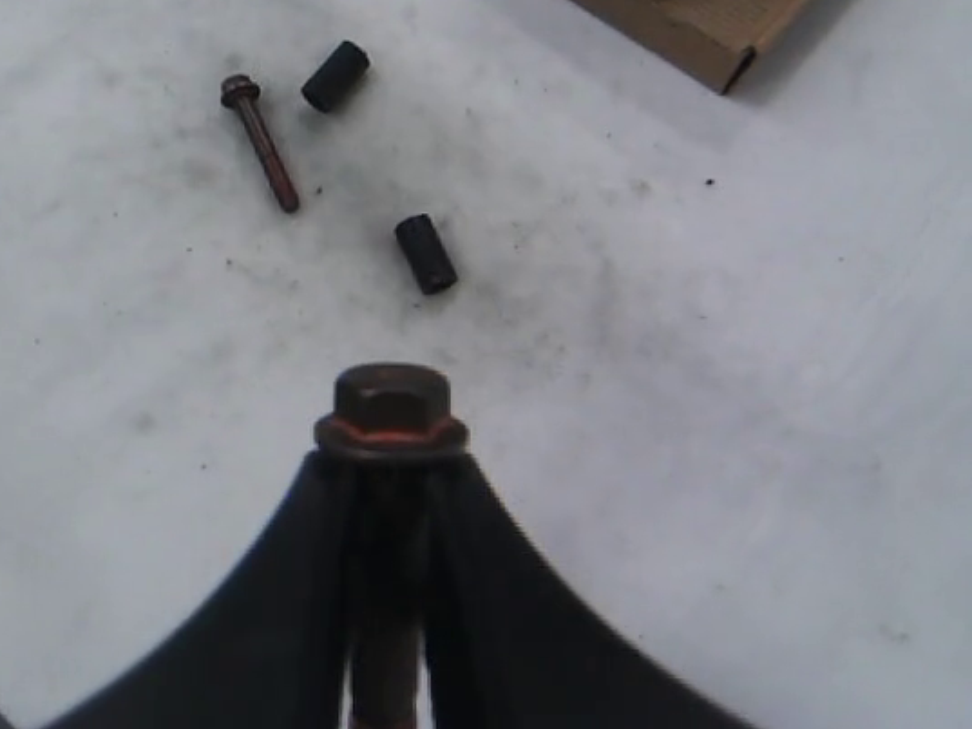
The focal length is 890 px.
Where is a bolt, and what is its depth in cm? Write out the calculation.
Pixel: (238, 91)
Edge pixels: (229, 77), (298, 196)
Size in pixels = √((298 - 229)² + (196 - 77)²) = 138 px
Real size ≈ 6.9 cm
Depth = focal length × real size / size in pixels = 890 × 6.9 / 138 = 44.5 cm
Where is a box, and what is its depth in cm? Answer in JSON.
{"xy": [715, 24], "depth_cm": 44.3}
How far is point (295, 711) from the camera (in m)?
0.063
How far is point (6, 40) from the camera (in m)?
0.471
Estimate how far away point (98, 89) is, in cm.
45.7
